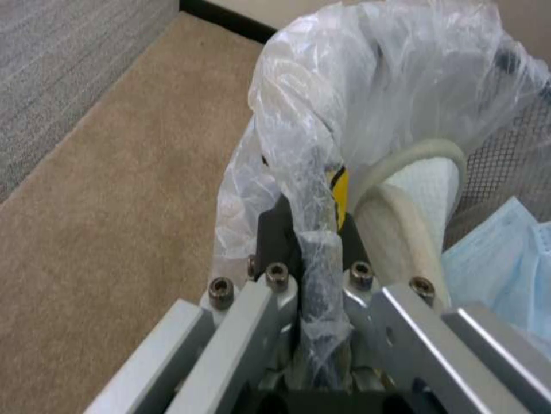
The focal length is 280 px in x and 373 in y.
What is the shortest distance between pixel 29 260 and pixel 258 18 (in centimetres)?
79.0

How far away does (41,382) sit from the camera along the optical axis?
12.84 inches

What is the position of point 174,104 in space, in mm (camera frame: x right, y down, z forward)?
(-235, -185, 659)

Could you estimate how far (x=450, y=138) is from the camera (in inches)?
6.42

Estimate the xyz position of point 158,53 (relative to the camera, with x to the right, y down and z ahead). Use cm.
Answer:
(-31.7, -31.8, 76.0)

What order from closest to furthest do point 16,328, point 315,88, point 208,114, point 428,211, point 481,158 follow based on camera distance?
point 315,88, point 428,211, point 481,158, point 16,328, point 208,114

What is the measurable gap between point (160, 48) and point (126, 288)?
1.874 ft

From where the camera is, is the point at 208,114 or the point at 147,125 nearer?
the point at 147,125

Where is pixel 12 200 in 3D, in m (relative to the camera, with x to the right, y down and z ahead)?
(-0.410, -0.010, 0.435)

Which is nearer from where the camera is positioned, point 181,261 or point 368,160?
point 368,160

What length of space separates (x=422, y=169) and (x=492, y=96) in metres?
0.046

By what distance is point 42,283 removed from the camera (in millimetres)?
382

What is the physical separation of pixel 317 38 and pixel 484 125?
0.113 metres

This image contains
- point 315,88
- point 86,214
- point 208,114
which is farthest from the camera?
point 208,114

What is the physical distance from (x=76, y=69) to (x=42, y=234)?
37.2 centimetres

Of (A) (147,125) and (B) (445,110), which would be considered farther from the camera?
(A) (147,125)

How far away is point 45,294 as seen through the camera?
0.376 meters

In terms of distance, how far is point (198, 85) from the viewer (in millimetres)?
725

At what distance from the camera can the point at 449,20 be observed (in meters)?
0.134

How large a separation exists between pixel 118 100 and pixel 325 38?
2.086 ft

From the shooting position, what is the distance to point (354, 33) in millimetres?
120

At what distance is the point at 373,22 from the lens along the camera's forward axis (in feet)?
0.403

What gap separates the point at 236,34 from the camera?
936 mm
